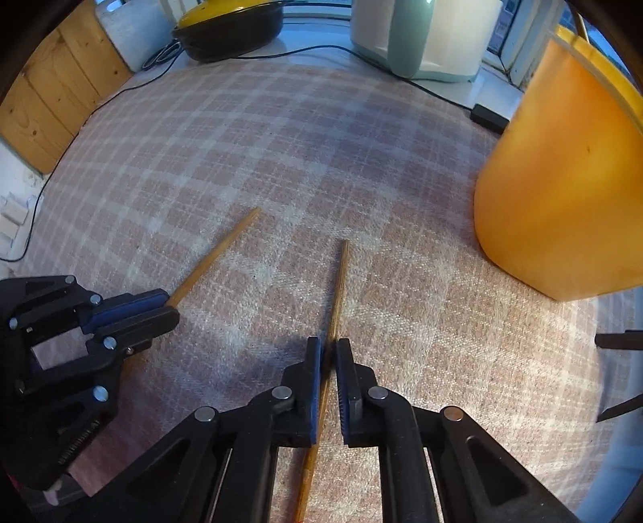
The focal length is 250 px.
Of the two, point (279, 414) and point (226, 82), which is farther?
point (226, 82)

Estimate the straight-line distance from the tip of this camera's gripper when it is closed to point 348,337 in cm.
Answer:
1.3

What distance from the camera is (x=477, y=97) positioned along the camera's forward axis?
0.188 meters

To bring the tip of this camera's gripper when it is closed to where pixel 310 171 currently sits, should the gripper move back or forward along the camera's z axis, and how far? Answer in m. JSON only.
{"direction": "forward", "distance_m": 0.024}

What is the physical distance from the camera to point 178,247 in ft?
0.467

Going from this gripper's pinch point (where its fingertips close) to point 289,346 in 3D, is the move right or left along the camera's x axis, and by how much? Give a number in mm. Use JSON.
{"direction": "left", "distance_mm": 20}

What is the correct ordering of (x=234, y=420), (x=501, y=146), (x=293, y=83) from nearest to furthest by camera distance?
(x=234, y=420) < (x=501, y=146) < (x=293, y=83)

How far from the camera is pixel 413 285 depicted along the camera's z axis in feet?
0.439

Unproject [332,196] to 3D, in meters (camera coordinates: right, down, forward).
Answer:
(0.006, -0.052, 0.148)

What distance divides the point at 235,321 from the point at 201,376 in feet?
0.131

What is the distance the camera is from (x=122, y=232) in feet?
0.483

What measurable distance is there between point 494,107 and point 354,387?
328 millimetres

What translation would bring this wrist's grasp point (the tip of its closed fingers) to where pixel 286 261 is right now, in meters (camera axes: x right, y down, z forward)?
(-0.022, -0.047, 0.009)

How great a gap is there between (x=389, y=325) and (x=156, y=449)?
0.393 ft

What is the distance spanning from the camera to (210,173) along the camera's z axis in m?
0.156

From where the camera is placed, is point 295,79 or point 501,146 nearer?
point 501,146

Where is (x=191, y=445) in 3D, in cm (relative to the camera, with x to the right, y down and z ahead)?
(-3.8, 4.8, 5.2)

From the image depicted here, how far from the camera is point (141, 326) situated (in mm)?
104

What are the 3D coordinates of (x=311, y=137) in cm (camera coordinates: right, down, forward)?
(-0.9, -10.5, 16.1)

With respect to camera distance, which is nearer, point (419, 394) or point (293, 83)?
point (419, 394)

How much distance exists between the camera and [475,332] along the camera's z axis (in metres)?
0.126

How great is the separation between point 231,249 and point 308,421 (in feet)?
0.353

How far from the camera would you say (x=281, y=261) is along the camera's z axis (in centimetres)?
13.8

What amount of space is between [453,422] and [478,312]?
88 millimetres

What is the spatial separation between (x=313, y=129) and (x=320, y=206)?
7.3cm

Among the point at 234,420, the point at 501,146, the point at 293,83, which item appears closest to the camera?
the point at 234,420

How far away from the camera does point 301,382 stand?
8.7 centimetres
